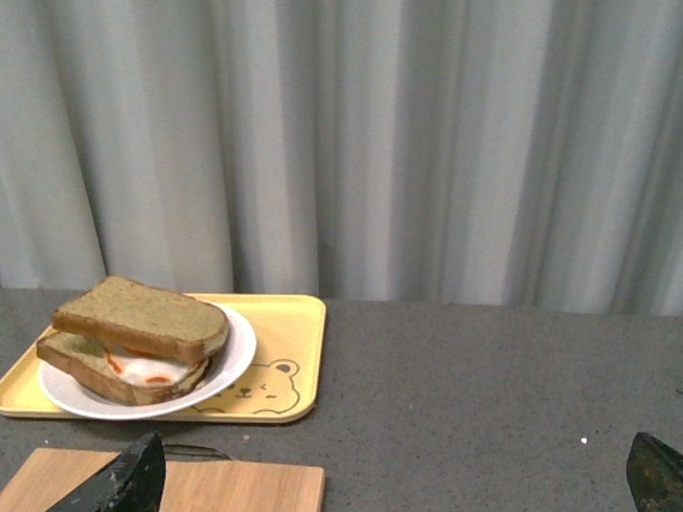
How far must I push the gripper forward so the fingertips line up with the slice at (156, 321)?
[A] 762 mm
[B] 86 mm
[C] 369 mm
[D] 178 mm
C
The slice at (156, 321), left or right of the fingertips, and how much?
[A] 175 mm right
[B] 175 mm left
B
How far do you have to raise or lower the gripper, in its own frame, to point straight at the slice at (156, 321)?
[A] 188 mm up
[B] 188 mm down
B
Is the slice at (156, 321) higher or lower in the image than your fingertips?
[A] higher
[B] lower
A
